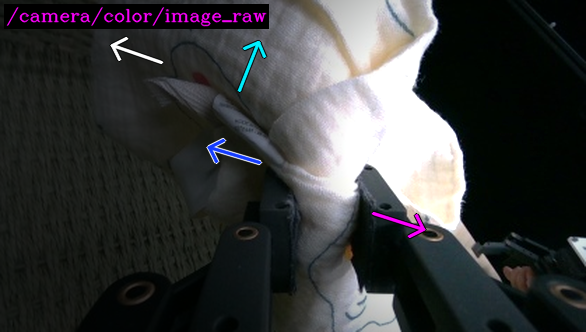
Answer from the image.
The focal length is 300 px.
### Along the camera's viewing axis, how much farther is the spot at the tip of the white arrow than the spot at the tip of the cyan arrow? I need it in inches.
Roughly 1.2 in

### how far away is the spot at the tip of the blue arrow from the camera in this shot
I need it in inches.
Roughly 4.6 in

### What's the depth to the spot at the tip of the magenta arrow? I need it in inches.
Roughly 2.9 in

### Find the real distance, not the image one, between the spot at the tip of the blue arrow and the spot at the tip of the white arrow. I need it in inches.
Roughly 2.1 in

